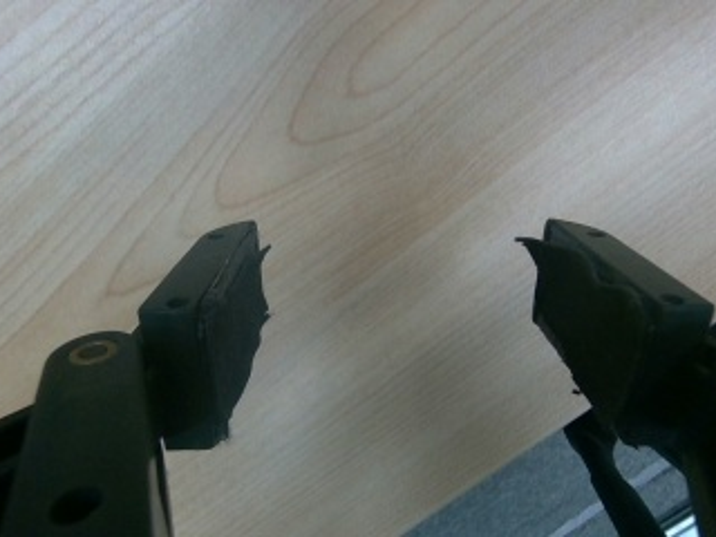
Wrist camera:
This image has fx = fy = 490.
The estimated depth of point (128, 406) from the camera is 6.3cm.
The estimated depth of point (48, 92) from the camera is 14.1cm.
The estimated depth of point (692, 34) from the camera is 13.9cm.
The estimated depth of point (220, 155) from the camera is 14.6cm.
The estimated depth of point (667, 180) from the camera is 14.8cm.
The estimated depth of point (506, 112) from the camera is 14.3cm.
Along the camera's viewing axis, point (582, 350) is 8.8cm out.
